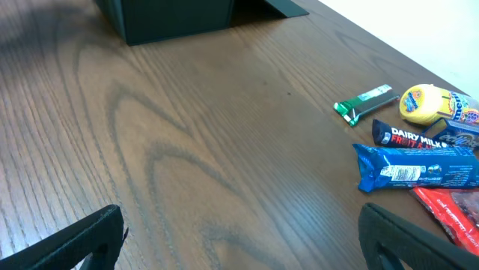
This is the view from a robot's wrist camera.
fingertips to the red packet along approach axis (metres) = 0.129
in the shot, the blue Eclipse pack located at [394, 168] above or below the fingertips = above
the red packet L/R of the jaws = right
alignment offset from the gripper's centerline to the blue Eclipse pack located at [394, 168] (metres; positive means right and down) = [+0.162, +0.064]
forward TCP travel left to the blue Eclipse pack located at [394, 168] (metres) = 0.141
